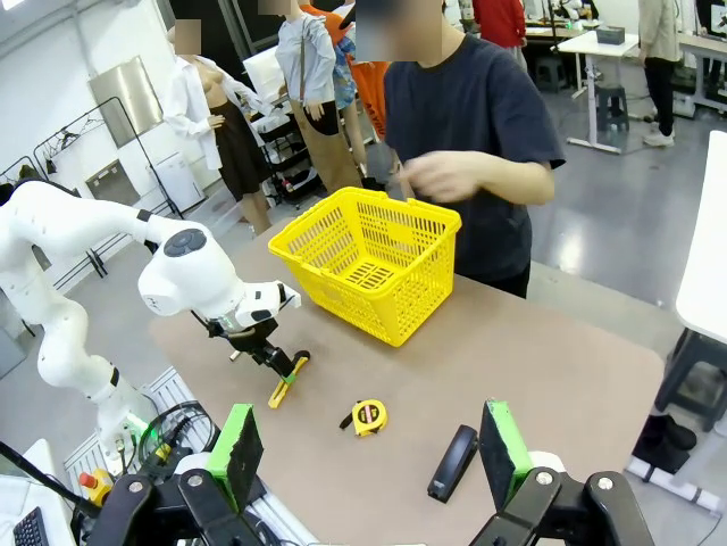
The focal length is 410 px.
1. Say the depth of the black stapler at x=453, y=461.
around 21.7 inches
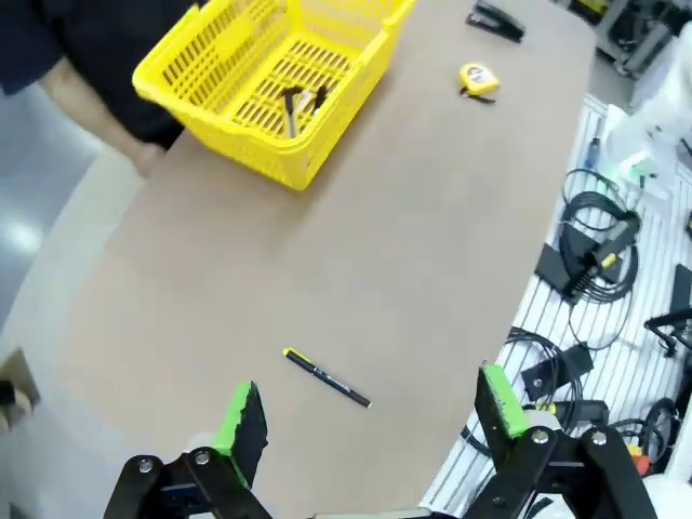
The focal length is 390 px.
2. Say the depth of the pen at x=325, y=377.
around 19.4 inches
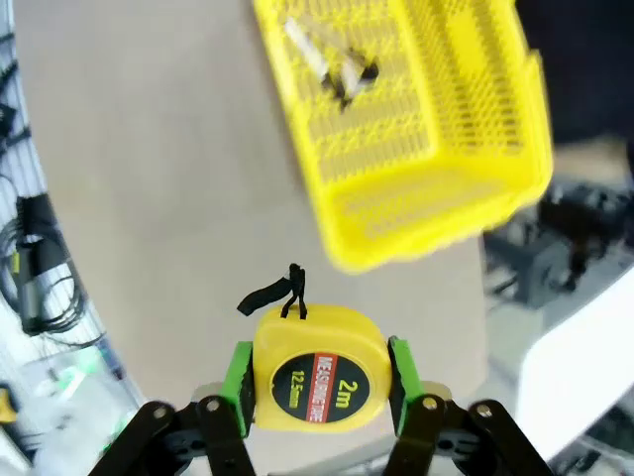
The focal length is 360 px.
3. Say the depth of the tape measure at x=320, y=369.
around 4.7 inches
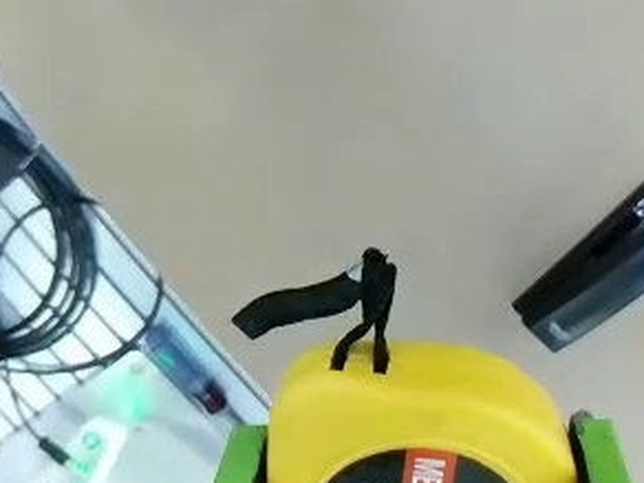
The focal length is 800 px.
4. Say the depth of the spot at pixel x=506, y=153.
around 18.0 inches
